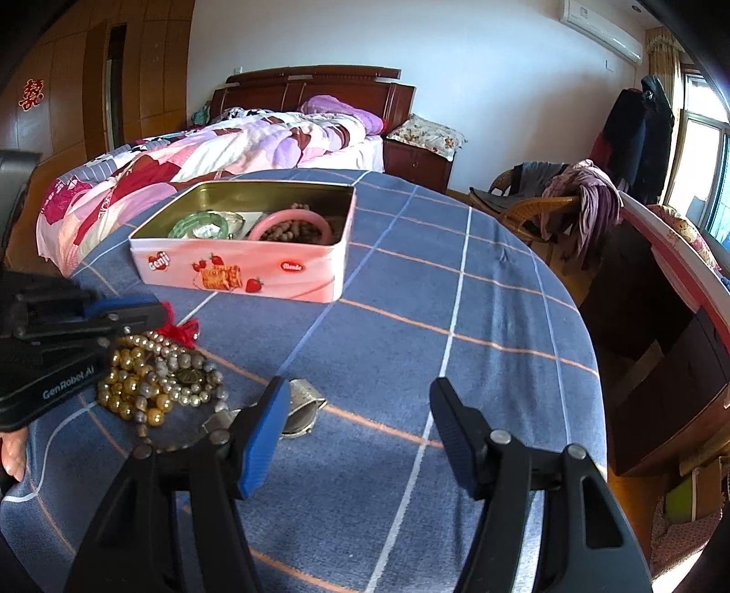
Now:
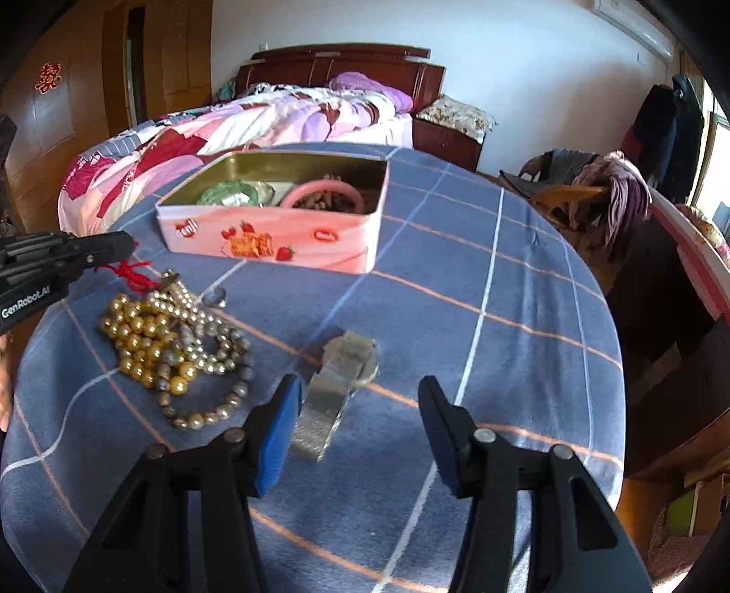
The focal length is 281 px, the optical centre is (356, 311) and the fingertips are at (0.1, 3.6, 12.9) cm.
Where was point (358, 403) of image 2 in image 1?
[330, 430]
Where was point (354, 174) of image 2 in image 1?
[322, 201]
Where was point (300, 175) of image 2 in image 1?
[270, 204]
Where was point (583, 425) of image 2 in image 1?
[559, 437]
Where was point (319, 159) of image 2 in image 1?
[287, 188]
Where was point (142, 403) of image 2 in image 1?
[121, 435]
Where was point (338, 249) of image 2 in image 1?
[305, 279]
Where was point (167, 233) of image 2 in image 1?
[141, 265]
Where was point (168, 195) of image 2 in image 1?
[141, 226]
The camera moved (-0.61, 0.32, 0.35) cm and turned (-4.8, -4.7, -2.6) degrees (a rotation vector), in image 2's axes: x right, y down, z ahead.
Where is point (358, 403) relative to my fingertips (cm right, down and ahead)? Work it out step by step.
Match in image 1: (330, 430)
Lens distortion: too large to triangulate
Estimated depth: about 13.6 cm
Right of the camera = (x - centre x) * depth / focal length = (358 - 356) * 13.6 / 281 = 0.1 cm
Down from the camera = (y - centre y) * depth / focal length = (403 - 311) * 13.6 / 281 = 4.5 cm
From the fingertips = (right, down, depth) - fingertips = (0.1, 4.5, 13.6) - (0.1, 3.6, 12.9) = (0.0, 0.9, 0.7) cm
Between the fingers? maybe
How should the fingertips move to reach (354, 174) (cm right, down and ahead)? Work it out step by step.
Match in image 1: (322, 201)
Lens distortion: small
With the camera's turn undone = (322, 201) rotated by (4.8, 4.7, 2.6) degrees = (350, 173)
Parallax in x = 350 - 354 = -4 px, too small to triangulate
Estimated depth: about 28.6 cm
Right of the camera: about -0.2 cm
Down from the camera: about -15.2 cm
From the fingertips = (right, down, depth) - fingertips = (-0.2, -15.2, 28.6) - (0.1, 3.6, 12.9) = (-0.3, -18.8, 15.7) cm
Between the fingers? no
